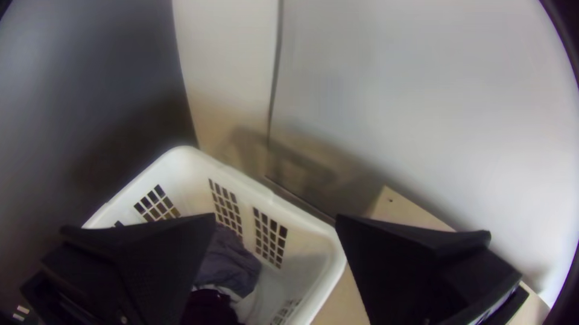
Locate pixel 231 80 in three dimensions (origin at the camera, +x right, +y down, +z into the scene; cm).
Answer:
(-15.3, -30.0, 67.5)

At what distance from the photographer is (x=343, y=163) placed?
56.1 centimetres

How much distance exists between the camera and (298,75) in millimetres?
492

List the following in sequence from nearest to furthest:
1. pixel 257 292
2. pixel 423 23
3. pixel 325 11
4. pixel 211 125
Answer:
pixel 423 23
pixel 325 11
pixel 257 292
pixel 211 125

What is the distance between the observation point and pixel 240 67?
60.8 cm

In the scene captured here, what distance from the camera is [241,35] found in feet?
1.714

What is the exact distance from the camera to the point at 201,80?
0.794m

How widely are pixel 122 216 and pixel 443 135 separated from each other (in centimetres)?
70.1

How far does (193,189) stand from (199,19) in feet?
1.974

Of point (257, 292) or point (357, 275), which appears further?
point (257, 292)

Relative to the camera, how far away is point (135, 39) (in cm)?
57.7

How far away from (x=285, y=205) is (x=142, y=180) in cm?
30.2

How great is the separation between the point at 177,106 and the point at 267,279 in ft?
2.979

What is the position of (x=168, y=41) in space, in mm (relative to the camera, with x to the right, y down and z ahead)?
(-467, -552, 705)

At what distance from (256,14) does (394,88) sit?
1.294ft

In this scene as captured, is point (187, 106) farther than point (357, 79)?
Yes

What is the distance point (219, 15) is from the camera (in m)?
0.516

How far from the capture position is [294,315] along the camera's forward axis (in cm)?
20.8

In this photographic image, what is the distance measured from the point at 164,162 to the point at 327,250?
1.202 ft

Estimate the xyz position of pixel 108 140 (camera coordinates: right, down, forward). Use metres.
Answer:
(-0.743, -0.116, 0.708)

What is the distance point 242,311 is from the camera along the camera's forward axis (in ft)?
1.242

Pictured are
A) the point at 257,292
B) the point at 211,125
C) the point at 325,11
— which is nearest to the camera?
the point at 325,11

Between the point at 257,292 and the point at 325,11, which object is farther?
the point at 257,292
